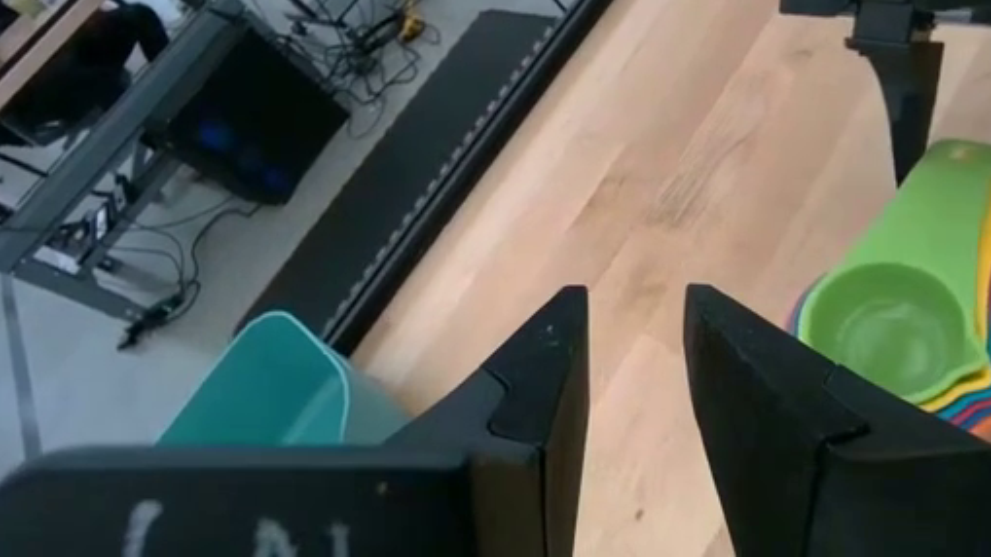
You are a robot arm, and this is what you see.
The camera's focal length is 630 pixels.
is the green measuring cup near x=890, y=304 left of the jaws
nope

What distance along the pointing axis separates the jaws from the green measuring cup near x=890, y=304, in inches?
5.5 in

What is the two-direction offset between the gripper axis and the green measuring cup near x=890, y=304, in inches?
right by 4.8 in, down by 2.8 in

